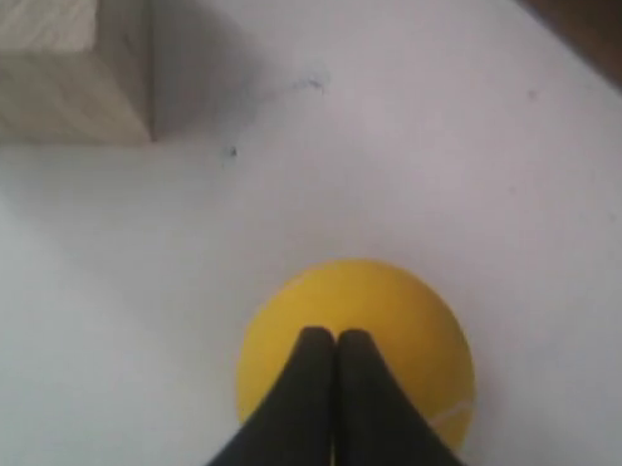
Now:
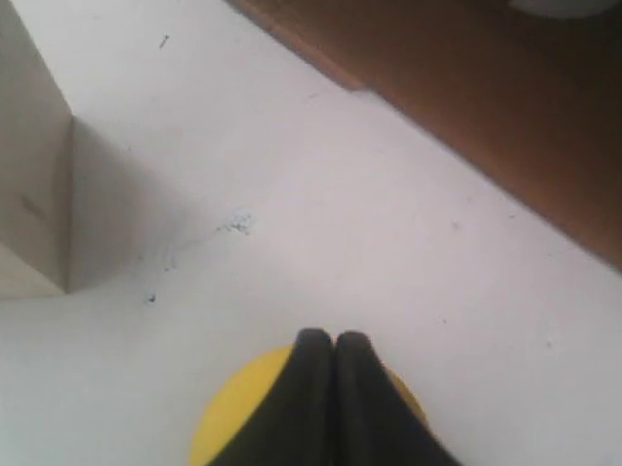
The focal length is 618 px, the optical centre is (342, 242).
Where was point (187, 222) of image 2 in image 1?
[265, 77]
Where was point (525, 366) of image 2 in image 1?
[591, 236]
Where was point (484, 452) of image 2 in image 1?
[543, 313]
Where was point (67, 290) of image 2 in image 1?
[152, 136]
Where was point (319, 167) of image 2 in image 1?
[398, 27]
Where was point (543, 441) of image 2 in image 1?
[601, 306]
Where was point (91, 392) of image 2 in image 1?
[176, 233]
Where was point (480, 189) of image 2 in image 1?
[562, 58]
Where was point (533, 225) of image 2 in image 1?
[613, 99]
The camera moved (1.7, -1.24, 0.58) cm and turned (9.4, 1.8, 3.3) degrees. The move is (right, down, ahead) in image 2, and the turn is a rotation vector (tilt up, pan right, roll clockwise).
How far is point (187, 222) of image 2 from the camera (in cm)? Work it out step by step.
In image 1: (265, 77)
Lens distortion: small
Corrected for the turn = (265, 77) rotated by (-9.4, -1.8, -3.3) degrees = (241, 187)
Parallax in x = 241 − 187 = 54 px
Pixels from centre = 241 − 342 = -101 px
Depth = (focal length × move right − pixels from centre × move ahead) / parallax = (618 × 1.7 − (-101) × 0.58) / 54 = (1050.6 − (-58.58)) / 54 = 1109.18 / 54 = 20.5 cm
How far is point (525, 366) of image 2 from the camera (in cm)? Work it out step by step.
In image 1: (591, 236)
Lens distortion: small
Corrected for the turn = (591, 236) rotated by (-9.4, -1.8, -3.3) degrees = (573, 324)
Parallax in x = 573 − 525 = 48 px
Pixels from centre = 573 − 342 = 231 px
Depth = (focal length × move right − pixels from centre × move ahead) / parallax = (618 × 1.7 − 231 × 0.58) / 48 = (1050.6 − 133.98) / 48 = 916.62 / 48 = 19.1 cm
